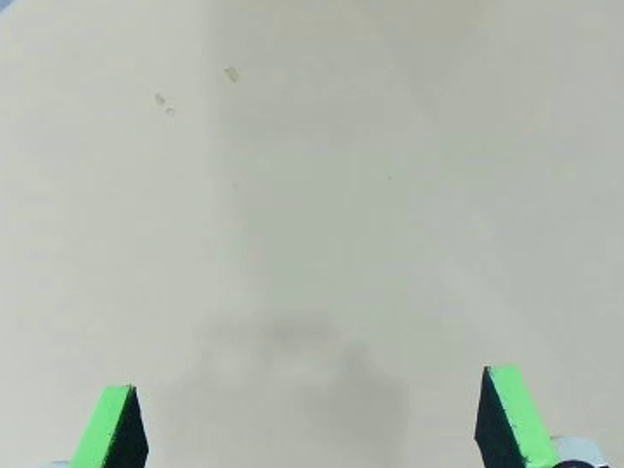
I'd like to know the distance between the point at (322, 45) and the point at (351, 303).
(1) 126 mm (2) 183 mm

2

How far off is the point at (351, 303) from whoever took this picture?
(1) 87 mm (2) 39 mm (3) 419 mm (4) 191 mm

3

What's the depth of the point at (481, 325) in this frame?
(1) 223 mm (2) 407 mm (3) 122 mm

2

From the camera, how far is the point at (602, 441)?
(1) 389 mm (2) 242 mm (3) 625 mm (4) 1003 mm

1

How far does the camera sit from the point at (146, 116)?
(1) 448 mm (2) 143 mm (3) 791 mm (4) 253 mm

1

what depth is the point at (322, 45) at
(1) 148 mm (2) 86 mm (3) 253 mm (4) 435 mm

4

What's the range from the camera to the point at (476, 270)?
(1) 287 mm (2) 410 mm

2

